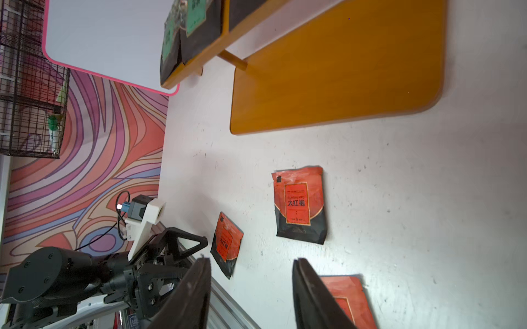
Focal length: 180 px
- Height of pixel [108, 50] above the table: 19.7 cm
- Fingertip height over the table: 15.1 cm
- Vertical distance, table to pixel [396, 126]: 0.0 cm
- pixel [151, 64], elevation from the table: 11.4 cm
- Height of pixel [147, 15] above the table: 13.6 cm
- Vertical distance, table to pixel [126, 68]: 15.9 cm
